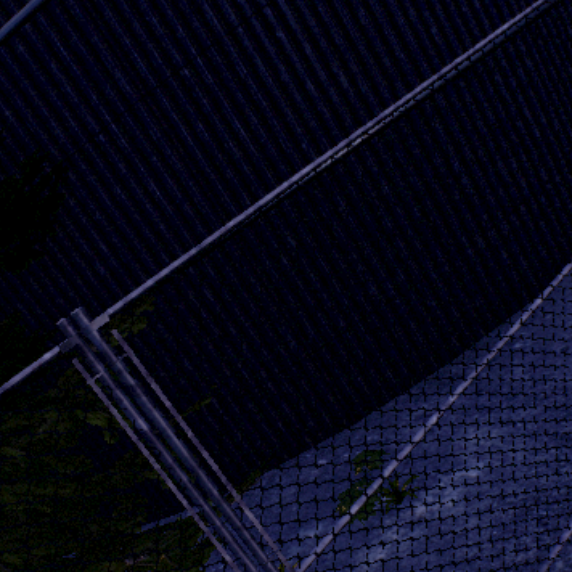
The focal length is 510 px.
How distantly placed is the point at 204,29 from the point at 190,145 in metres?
1.17

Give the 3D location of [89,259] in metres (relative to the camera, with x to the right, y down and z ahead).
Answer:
(-2.46, -0.31, 6.18)

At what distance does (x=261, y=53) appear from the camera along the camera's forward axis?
6209mm

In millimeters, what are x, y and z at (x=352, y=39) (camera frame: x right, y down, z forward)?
(648, -2673, 6547)

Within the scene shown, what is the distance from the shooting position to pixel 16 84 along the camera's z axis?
19.1 ft

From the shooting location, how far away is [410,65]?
6785 millimetres

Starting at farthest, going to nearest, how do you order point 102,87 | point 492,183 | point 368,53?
point 492,183 → point 368,53 → point 102,87

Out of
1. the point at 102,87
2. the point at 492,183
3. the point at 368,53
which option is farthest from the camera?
the point at 492,183

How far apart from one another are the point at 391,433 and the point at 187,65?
474cm

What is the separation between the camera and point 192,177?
613cm

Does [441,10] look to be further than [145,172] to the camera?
Yes

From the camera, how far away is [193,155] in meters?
6.11

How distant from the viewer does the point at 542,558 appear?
3614 mm

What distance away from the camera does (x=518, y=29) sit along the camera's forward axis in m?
7.49

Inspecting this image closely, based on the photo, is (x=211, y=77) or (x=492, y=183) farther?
(x=492, y=183)

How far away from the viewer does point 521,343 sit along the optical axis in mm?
6487

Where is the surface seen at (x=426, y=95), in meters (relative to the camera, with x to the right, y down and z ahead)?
(1.53, -2.11, 6.80)

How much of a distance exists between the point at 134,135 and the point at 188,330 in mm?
2325

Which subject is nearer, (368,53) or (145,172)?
(145,172)

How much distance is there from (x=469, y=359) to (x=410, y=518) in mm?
2694

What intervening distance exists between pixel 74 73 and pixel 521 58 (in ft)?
17.9

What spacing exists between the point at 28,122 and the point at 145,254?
76.8 inches

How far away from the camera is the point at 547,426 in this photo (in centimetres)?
489
